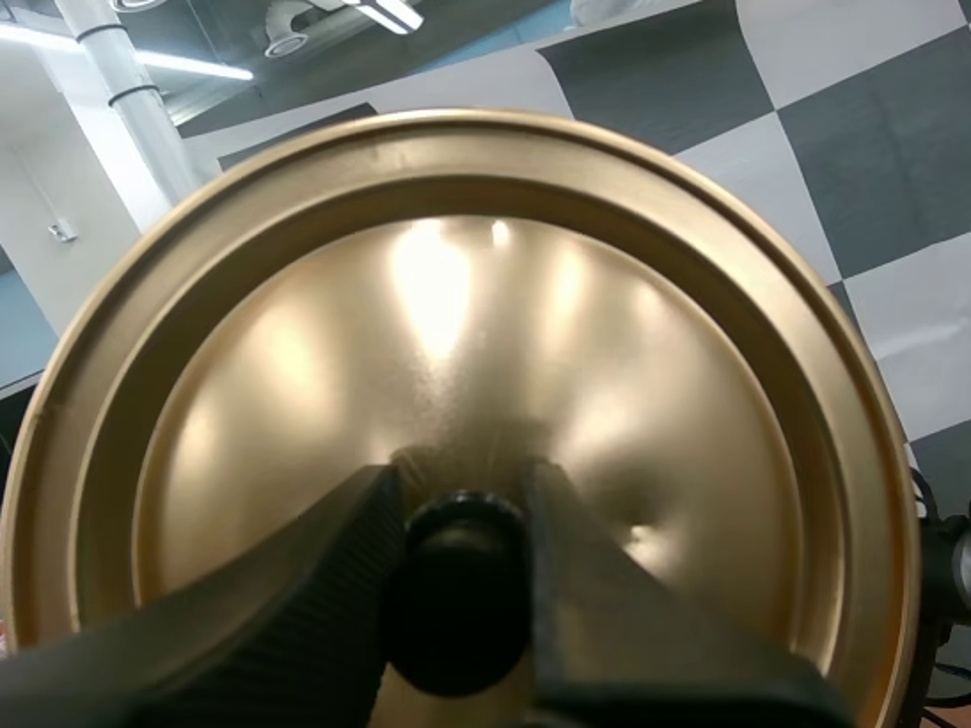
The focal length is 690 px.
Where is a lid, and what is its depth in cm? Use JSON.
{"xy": [457, 297], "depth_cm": 14.5}
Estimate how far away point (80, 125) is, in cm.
426.0
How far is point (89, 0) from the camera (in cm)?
60.4
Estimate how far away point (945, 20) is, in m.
0.543
